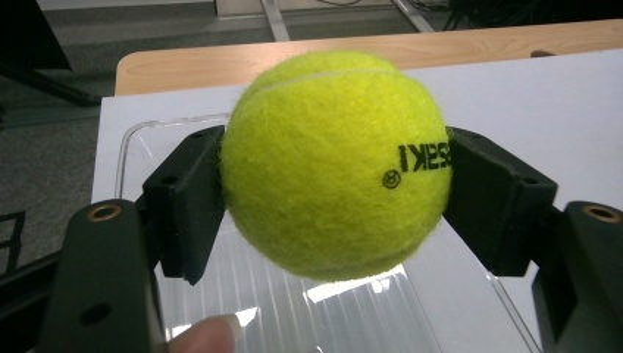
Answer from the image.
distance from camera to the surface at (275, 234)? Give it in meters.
0.087 meters

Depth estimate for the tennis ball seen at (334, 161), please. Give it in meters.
0.078 meters

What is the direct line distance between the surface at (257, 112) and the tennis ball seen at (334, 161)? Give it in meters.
0.025 meters

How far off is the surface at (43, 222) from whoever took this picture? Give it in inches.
34.4 inches

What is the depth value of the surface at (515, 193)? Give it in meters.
0.075 meters

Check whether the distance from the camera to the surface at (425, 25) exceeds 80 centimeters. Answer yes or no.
Yes

